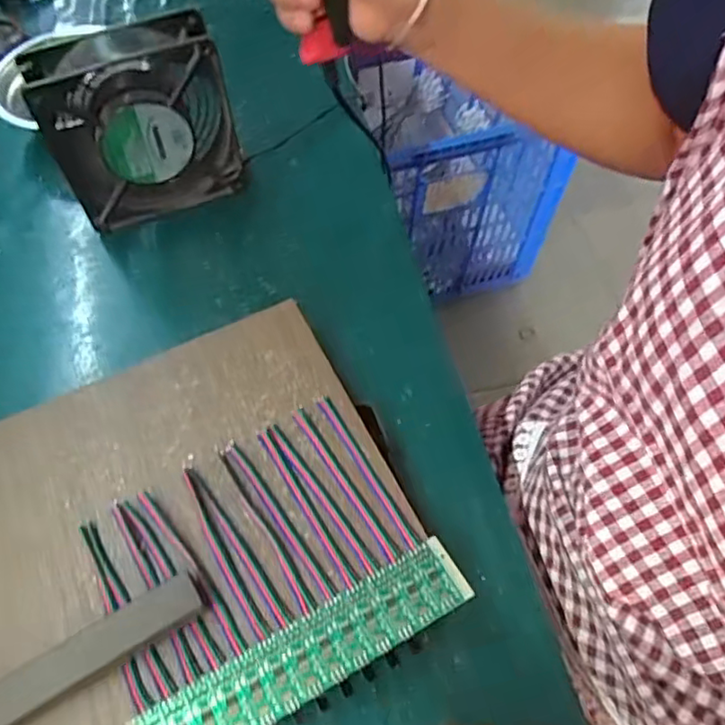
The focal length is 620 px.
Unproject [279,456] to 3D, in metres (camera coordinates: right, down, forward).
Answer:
(-0.045, 0.051, 0.329)

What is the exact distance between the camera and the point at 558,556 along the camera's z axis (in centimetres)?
35.6

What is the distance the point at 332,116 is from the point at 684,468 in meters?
0.387

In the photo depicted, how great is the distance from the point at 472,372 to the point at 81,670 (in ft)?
3.248

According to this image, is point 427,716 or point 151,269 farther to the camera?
point 151,269

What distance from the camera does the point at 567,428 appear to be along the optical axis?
38.6 cm

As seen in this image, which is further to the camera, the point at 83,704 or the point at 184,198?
the point at 184,198

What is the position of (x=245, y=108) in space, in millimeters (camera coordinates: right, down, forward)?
(-102, -219, 543)

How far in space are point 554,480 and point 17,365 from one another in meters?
0.353

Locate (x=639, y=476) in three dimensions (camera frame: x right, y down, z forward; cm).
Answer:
(13.7, 5.7, 31.2)

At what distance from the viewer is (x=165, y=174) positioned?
441mm

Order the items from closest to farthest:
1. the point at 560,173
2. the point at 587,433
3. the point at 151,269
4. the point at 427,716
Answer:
1. the point at 427,716
2. the point at 587,433
3. the point at 151,269
4. the point at 560,173

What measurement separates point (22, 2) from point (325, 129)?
368mm

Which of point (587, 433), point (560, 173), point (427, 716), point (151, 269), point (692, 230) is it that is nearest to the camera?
point (692, 230)

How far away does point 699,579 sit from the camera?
0.289 meters

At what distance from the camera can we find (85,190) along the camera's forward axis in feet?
1.437

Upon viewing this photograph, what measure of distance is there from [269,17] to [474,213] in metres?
0.571

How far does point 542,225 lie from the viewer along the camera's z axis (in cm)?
120.7

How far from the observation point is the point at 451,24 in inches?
15.24

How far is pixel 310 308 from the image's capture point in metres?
0.418

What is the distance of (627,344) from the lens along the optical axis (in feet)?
0.938

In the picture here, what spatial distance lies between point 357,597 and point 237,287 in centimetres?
23.8
